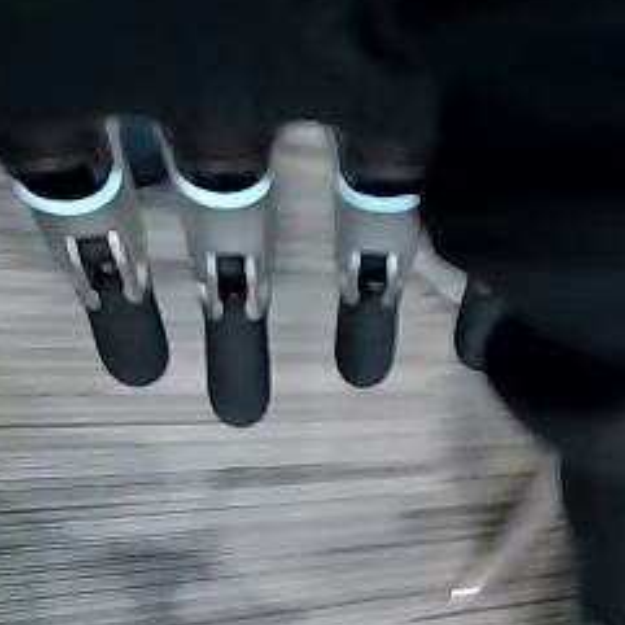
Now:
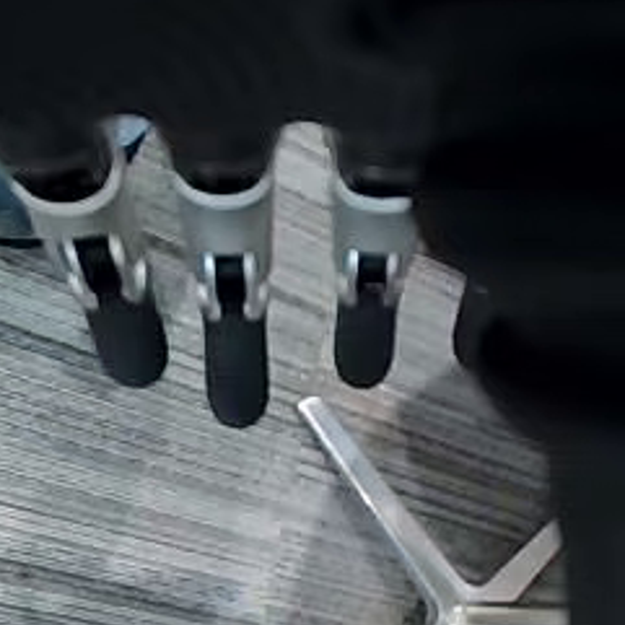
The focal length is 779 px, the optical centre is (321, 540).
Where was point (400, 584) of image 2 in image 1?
hidden
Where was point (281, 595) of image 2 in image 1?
[449, 436]
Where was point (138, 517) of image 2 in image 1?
[321, 403]
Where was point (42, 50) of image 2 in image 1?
on the gripper
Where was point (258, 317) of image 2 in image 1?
on the gripper
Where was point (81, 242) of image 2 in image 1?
on the gripper
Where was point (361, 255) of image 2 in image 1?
on the gripper
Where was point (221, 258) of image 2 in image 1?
on the gripper
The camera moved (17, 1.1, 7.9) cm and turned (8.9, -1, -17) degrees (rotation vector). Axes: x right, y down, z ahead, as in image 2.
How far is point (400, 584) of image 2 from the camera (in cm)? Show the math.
In image 1: hidden, so can't triangulate
Depth by eye: about 69.1 cm
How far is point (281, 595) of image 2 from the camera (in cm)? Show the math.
In image 1: (449, 436)
Lens distortion: small
With the camera's turn undone = (449, 436) rotated by (-8.9, 1, 17) degrees = (469, 600)
Parallax in x = 469 - 281 = 188 px
Pixels from centre = 469 - 321 = 148 px
Depth = (focal length * move right - pixels from centre * move ahead) / parallax = (779 * 17 - 148 * 7.9) / 188 = (13243 - 1169.2) / 188 = 12073.8 / 188 = 64.2 cm
